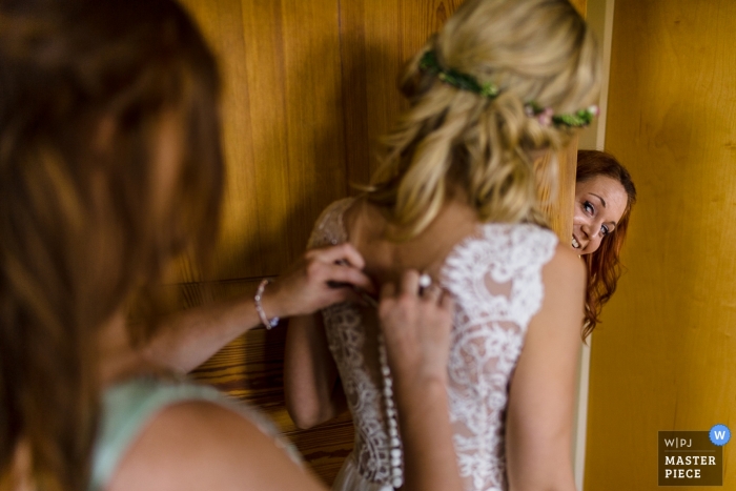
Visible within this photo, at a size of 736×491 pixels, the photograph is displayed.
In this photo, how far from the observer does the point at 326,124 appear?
40.3 inches

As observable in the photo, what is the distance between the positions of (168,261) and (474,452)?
571 mm

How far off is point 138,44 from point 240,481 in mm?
365

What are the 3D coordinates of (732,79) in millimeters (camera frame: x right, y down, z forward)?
(1052, -480, 1531)

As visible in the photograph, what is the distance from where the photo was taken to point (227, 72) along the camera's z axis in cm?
95

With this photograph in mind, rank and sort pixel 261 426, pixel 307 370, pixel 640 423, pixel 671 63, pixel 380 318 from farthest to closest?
pixel 640 423, pixel 671 63, pixel 307 370, pixel 380 318, pixel 261 426

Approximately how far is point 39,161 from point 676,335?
196 centimetres

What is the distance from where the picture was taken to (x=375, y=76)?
3.37 ft

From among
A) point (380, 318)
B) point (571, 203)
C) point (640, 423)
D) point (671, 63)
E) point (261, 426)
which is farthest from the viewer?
point (640, 423)

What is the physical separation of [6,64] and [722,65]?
179cm

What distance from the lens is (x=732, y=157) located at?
5.10ft

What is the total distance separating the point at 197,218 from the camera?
49cm

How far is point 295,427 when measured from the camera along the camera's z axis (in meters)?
1.18

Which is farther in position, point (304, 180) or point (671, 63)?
point (671, 63)

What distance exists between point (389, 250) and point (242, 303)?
29cm

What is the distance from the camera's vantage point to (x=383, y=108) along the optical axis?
1047 mm

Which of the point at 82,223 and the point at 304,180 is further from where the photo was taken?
the point at 304,180

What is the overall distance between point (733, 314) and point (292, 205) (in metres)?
1.41

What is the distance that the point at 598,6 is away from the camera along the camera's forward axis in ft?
6.18

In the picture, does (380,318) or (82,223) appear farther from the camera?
(380,318)

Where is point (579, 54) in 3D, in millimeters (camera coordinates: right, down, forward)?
(281, -254, 703)

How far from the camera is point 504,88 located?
70 cm

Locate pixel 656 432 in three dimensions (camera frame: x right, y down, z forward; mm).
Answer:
(1052, 682, 1935)
